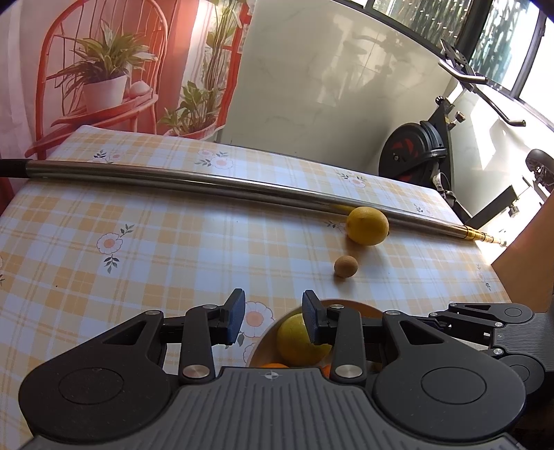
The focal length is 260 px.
estimated 3D distance, the spot at x=393, y=131 to the spot at x=134, y=244:
151.5cm
depth order the spot at x=119, y=271 vs the spot at x=393, y=131 - farther:
the spot at x=393, y=131
the spot at x=134, y=244 depth:
25.7cm
depth of the spot at x=258, y=167:
43.5cm
the spot at x=282, y=32 distance from lens:
99.6cm
the spot at x=325, y=98 z-depth:
129.0cm
the spot at x=289, y=137 distance from viewpoint:
144.8cm
distance between the spot at x=325, y=98 and the spot at x=119, y=271:
140.9cm
